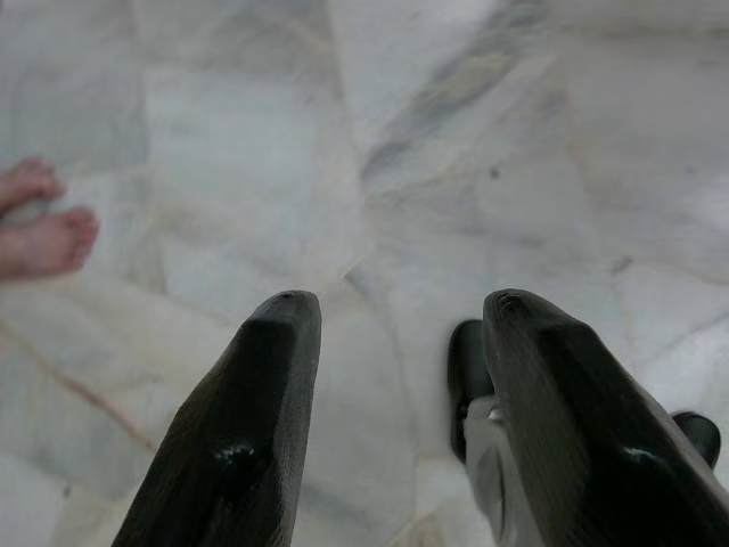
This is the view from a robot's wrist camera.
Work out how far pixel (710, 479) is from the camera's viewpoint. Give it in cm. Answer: Maybe 5.6 centimeters.
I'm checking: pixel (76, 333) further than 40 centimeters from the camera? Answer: Yes.
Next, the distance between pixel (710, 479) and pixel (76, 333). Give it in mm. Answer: The distance is about 887 millimeters.
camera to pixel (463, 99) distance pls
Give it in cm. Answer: It's roughly 71.4 centimeters from the lens.
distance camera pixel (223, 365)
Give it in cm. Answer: 6.8 centimeters.
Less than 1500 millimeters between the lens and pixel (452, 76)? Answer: Yes.
